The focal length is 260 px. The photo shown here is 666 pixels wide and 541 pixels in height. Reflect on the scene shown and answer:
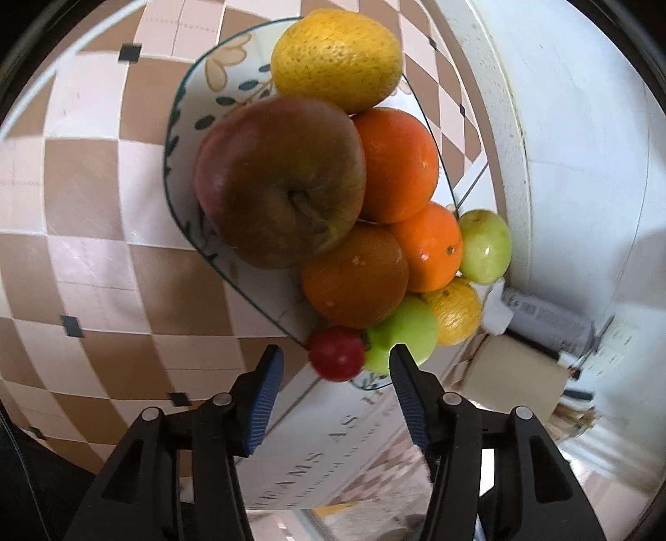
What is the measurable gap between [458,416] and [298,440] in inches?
6.37

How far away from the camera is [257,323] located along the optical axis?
130mm

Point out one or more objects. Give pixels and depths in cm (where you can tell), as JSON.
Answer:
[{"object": "brown-red apple", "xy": [279, 187]}, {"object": "cardboard box", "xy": [516, 379], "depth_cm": 37.6}]

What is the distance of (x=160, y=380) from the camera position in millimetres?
105

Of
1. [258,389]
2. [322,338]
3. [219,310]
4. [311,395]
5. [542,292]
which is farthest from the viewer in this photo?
[542,292]

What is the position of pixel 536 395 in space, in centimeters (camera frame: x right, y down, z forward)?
(37.7, 21.3, 33.2)

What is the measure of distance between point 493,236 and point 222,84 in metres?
0.206

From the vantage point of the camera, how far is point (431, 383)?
8.3 centimetres

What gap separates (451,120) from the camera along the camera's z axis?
0.174 meters

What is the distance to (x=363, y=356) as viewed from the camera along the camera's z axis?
5.62 inches

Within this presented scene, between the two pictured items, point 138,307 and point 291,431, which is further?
point 291,431

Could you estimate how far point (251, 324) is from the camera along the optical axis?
128 millimetres

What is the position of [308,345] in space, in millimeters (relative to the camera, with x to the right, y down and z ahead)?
(-16, 38, 152)

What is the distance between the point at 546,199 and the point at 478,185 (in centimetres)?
16.2

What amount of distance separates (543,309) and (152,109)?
24.56 inches

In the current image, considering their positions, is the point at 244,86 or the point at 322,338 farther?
the point at 322,338

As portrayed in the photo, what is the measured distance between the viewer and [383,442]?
0.897 ft

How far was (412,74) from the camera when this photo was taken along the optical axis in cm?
13.5
